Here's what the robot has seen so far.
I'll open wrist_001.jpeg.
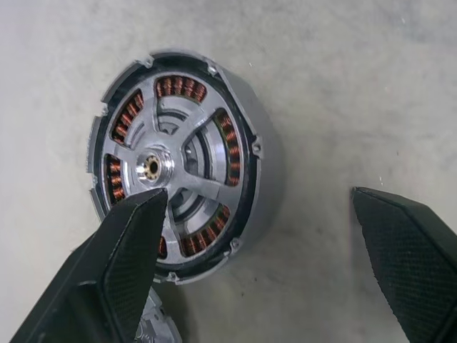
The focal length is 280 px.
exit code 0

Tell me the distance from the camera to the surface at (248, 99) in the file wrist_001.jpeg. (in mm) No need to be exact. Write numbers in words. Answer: Ninety-nine millimetres
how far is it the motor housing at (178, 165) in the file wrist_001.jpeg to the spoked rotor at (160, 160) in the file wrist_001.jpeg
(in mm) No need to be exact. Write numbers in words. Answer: Seven millimetres
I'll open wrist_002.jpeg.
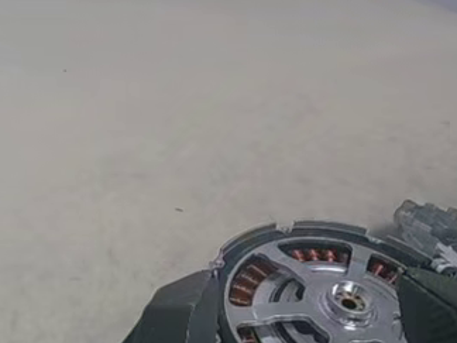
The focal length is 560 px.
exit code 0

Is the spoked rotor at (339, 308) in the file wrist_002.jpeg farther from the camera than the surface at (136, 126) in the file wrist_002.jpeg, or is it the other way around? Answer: The surface at (136, 126) in the file wrist_002.jpeg
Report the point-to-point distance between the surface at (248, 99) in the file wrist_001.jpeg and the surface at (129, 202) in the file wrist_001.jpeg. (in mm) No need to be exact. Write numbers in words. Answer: Fifty-three millimetres
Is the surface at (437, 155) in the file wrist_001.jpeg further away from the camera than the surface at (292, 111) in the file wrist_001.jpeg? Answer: Nope
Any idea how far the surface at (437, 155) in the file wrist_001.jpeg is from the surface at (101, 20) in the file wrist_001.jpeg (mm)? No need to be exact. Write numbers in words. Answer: One hundred ninety-two millimetres
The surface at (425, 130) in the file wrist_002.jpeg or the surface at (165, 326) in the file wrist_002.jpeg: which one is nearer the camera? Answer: The surface at (165, 326) in the file wrist_002.jpeg
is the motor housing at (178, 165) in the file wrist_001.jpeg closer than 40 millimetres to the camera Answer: Nope
